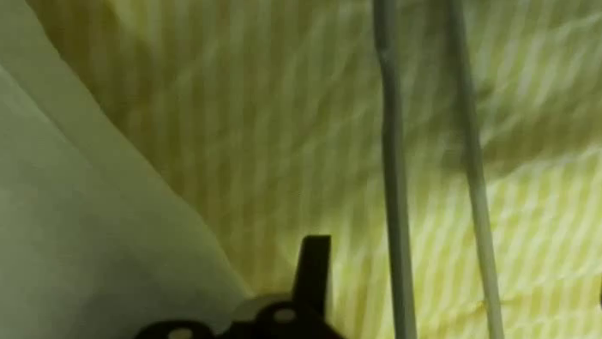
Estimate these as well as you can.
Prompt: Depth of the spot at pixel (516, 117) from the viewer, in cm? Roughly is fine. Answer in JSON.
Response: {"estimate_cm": 22}

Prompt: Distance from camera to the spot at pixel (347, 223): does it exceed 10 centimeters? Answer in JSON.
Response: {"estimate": true}

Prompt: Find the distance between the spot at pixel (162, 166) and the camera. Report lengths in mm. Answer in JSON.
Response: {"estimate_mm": 215}

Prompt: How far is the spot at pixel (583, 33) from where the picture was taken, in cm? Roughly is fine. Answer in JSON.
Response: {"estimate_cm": 20}

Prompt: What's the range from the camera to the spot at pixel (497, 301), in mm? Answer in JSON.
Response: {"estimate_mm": 269}

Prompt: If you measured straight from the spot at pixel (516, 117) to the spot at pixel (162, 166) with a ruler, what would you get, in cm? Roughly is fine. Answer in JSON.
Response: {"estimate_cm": 12}

